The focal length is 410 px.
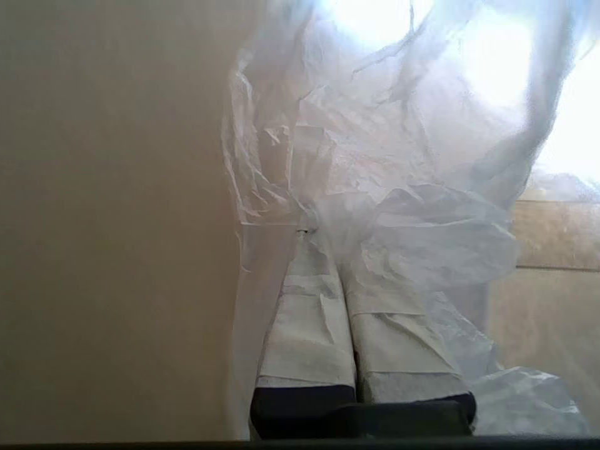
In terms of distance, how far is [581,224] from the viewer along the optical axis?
42.78 inches

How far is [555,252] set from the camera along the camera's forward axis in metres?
1.023

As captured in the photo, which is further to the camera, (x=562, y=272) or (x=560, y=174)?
(x=560, y=174)

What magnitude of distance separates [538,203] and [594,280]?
27.1cm

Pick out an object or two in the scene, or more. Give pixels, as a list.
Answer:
- bag [395,187]

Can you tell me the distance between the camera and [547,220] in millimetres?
1101

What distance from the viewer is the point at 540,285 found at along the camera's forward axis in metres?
0.954

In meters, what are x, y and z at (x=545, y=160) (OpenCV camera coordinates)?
(0.775, -0.204, 1.281)

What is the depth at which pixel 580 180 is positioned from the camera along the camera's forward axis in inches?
47.62

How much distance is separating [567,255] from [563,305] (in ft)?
0.528

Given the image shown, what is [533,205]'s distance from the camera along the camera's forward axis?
114.1 cm

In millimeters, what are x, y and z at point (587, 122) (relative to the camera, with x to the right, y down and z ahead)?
(1014, -363, 1436)

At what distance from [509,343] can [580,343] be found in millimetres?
151

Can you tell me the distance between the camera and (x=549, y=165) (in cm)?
126.4

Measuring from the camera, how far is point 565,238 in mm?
1052

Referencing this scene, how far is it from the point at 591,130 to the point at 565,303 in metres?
0.804
